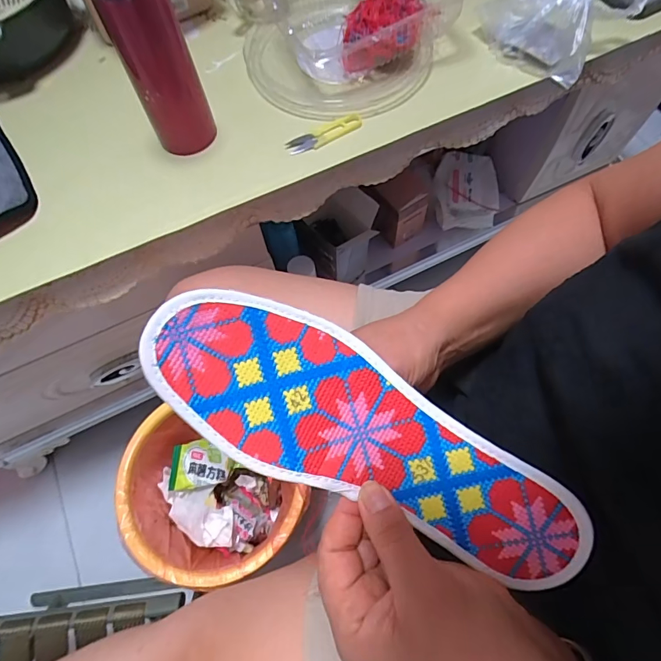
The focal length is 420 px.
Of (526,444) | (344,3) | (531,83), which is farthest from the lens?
(344,3)

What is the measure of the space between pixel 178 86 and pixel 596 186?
0.406m

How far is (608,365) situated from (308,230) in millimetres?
541

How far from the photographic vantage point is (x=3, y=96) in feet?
1.823

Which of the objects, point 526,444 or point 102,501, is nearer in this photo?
point 526,444

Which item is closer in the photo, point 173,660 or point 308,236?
point 173,660

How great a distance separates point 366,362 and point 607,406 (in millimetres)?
139

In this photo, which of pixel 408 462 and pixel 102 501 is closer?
pixel 408 462

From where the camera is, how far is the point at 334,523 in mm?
228

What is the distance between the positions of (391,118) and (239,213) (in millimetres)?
216

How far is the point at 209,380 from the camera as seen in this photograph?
0.701 feet

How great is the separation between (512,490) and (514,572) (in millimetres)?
47

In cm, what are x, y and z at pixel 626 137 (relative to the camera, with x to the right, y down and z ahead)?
(59.2, -38.6, 84.7)

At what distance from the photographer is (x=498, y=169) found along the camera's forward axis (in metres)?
0.904

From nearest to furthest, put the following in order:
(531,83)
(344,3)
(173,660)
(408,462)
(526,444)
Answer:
(408,462) < (526,444) < (173,660) < (531,83) < (344,3)

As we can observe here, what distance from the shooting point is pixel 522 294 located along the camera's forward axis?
0.323 metres

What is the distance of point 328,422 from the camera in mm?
230

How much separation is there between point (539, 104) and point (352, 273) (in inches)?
15.67

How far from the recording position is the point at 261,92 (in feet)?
1.715

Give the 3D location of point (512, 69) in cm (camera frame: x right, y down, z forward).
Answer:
(23.4, -33.5, 54.3)

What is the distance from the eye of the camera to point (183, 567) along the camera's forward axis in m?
0.549

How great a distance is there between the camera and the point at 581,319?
0.870 feet

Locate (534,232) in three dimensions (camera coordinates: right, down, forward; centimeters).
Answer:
(16.4, -7.9, 34.0)
